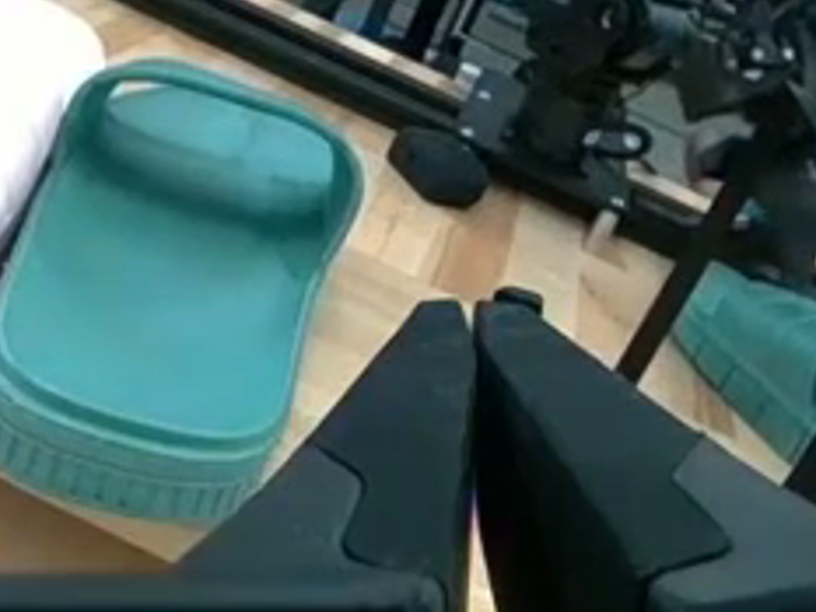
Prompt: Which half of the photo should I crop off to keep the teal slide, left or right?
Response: Right.

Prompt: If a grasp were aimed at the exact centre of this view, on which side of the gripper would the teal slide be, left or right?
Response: Left.

